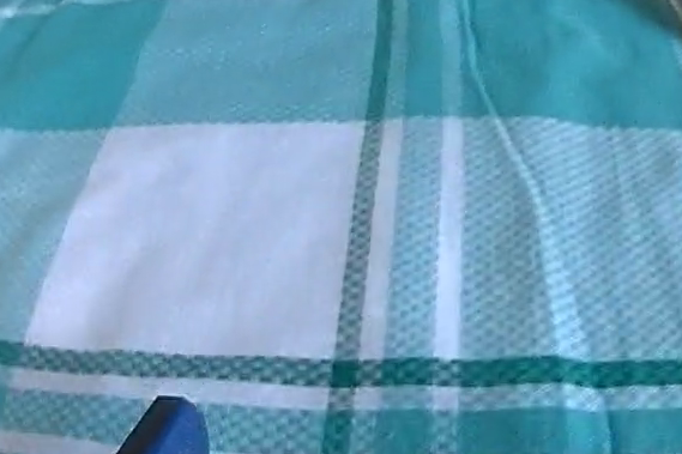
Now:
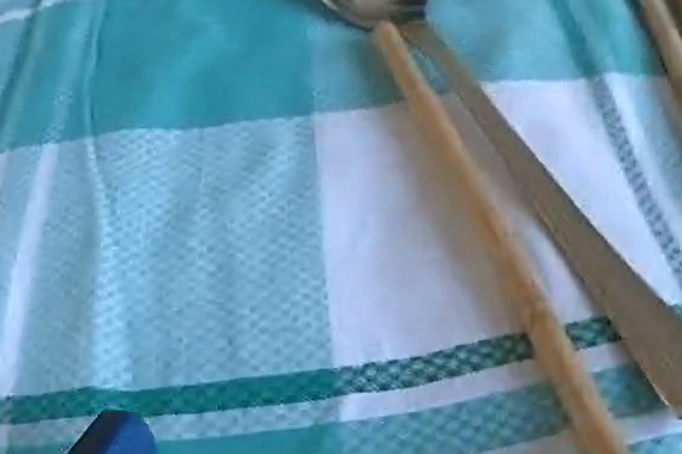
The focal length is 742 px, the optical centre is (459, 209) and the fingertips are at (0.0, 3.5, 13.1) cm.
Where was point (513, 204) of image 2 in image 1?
out of view
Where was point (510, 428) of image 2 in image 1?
out of view
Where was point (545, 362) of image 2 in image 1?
out of view
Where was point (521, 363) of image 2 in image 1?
out of view
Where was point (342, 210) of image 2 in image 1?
out of view
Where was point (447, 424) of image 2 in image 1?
out of view
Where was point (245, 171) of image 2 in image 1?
[659, 174]
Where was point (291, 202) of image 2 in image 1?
out of view
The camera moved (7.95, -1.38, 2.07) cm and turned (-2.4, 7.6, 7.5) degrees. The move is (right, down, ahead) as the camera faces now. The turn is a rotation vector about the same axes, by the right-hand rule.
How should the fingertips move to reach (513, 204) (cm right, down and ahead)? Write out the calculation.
In image 1: out of view, so can't triangulate
Depth ≈ 17.4 cm
Right of the camera = (x - centre x) × depth / focal length = (513 - 459) × 17.4 / 742 = 1.3 cm
Down from the camera = (y - centre y) × depth / focal length = (204 - 209) × 17.4 / 742 = -0.1 cm
Offset = (right, down, depth) - fingertips = (1.3, -0.1, 17.4) - (0.0, 3.5, 13.1) = (1.3, -3.6, 4.3) cm
Between the fingers? no
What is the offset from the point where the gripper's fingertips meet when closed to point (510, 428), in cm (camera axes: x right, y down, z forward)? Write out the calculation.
In image 1: out of view, so can't triangulate
Depth ≈ 13.9 cm
Right of the camera = (x - centre x) × depth / focal length = (510 - 459) × 13.9 / 742 = 1.0 cm
Down from the camera = (y - centre y) × depth / focal length = (428 - 209) × 13.9 / 742 = 4.1 cm
Offset = (right, down, depth) - fingertips = (1.0, 4.1, 13.9) - (0.0, 3.5, 13.1) = (1.0, 0.6, 0.8) cm
Between the fingers? maybe
